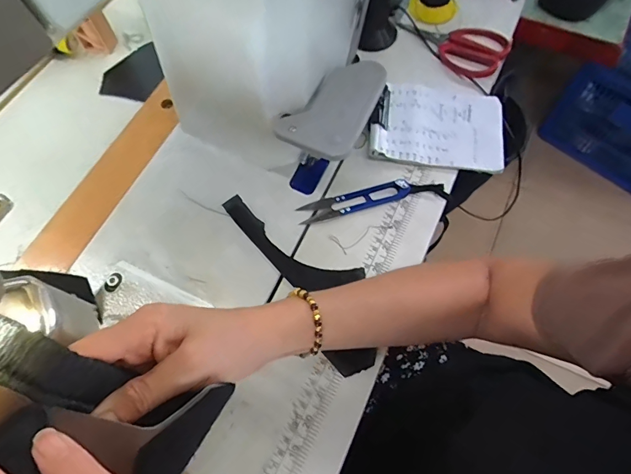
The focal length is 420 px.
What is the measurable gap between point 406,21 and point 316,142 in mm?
309

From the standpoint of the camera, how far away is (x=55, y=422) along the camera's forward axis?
0.596 ft

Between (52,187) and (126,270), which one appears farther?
(52,187)

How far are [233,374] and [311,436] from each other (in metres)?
0.151

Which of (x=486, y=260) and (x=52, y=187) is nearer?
(x=486, y=260)

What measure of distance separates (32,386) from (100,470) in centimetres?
4.8

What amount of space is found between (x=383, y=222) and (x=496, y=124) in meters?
0.179

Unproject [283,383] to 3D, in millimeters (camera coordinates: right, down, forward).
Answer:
(-28, 130, 370)

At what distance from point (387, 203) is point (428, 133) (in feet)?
0.331

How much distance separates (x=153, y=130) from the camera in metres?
0.486

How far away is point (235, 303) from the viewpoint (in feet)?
1.314

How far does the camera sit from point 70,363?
0.196 m

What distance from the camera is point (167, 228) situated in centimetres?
41.6

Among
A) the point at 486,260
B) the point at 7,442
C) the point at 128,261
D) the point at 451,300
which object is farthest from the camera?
the point at 128,261

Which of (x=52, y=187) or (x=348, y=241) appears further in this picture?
(x=52, y=187)

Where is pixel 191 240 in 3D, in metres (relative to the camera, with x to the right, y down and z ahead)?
(-0.124, 0.003, 0.416)

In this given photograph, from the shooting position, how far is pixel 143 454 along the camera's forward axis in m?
0.201

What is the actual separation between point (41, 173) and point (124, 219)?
0.187 metres

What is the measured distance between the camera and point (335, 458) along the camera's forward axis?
0.344m

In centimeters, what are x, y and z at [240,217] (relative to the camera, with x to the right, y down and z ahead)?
(-7.6, -2.0, 42.6)

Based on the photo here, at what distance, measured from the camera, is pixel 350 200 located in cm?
44.3

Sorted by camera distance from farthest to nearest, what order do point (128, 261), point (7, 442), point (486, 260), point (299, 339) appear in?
point (128, 261) > point (486, 260) > point (299, 339) > point (7, 442)

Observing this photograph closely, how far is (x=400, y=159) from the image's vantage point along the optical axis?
18.12 inches
